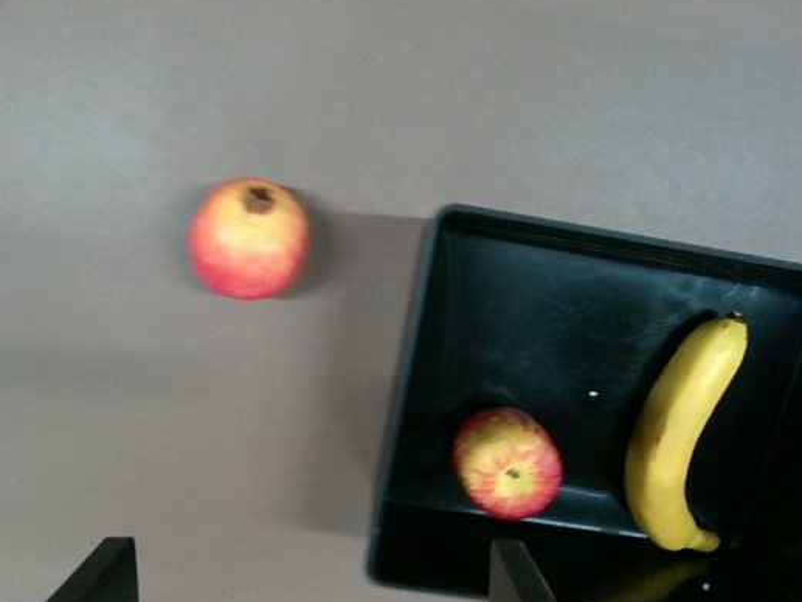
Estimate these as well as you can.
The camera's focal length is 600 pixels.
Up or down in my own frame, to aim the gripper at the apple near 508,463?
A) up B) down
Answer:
B)
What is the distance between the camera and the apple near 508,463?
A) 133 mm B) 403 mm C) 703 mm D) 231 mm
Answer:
B)
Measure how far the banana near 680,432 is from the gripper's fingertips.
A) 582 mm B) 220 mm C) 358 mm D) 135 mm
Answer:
C)
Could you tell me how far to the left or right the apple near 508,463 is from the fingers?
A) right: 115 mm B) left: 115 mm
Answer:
A)
